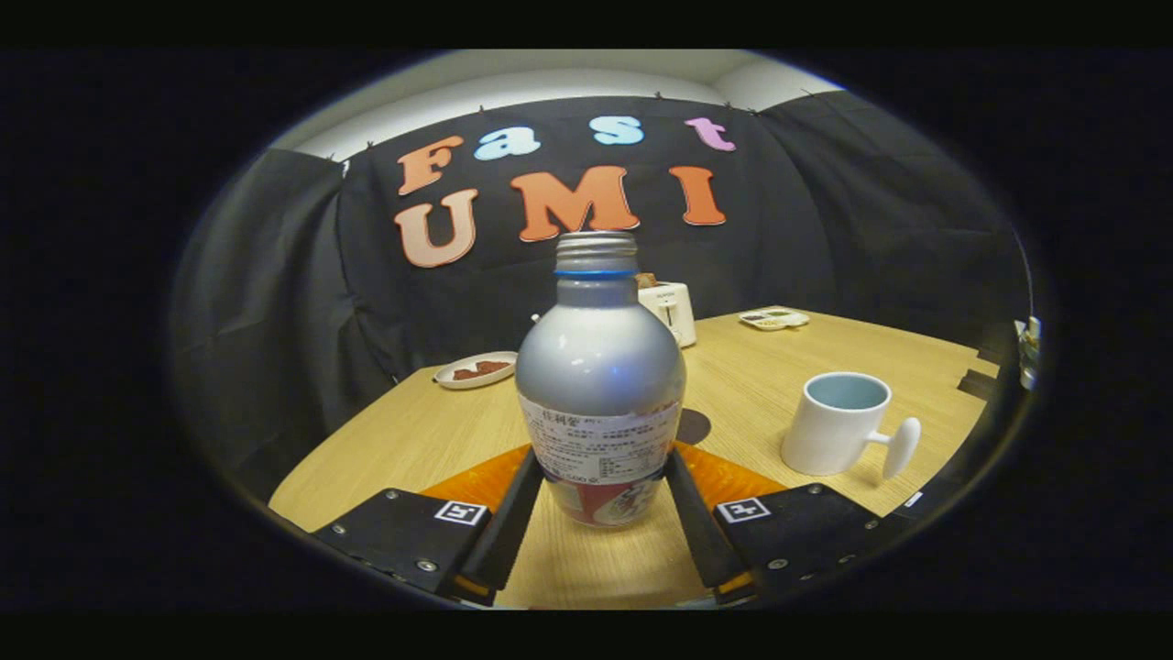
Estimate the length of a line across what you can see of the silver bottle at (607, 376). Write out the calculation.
True size ≈ 5.9 cm
Edges: (519, 399), (683, 358)
Size in the image = √((683 − 519)² + (399 − 358)²) = 169 px
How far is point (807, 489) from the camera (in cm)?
6.9
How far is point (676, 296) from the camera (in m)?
0.55
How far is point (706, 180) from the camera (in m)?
0.69
